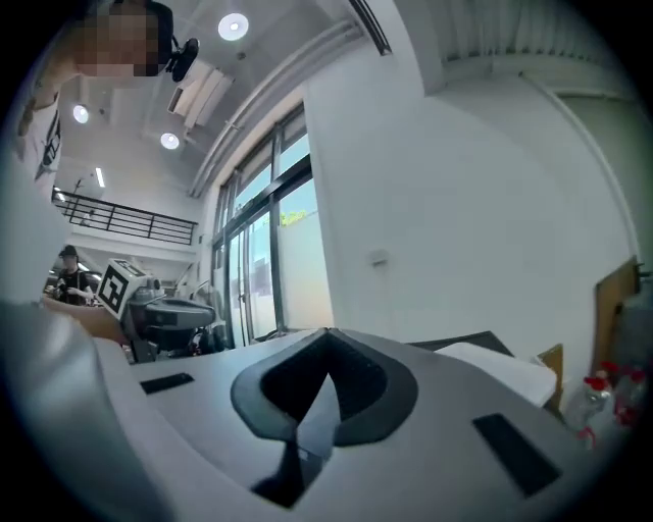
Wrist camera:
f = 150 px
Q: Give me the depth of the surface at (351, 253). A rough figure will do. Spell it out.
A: one hundred two centimetres
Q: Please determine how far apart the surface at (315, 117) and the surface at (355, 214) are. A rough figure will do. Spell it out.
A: one hundred forty centimetres
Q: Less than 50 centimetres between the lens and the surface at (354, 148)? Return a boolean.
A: false
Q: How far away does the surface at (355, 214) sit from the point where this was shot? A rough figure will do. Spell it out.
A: one hundred three centimetres
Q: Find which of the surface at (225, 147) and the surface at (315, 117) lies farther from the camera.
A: the surface at (225, 147)
